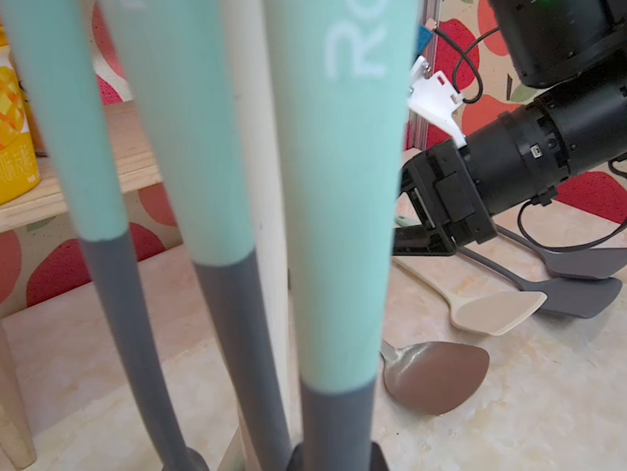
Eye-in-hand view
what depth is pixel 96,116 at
0.064 m
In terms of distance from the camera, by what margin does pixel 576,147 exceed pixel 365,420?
0.158 m
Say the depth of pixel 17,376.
0.444 m
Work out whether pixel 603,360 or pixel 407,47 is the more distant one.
pixel 603,360
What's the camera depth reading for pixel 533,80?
0.221 m
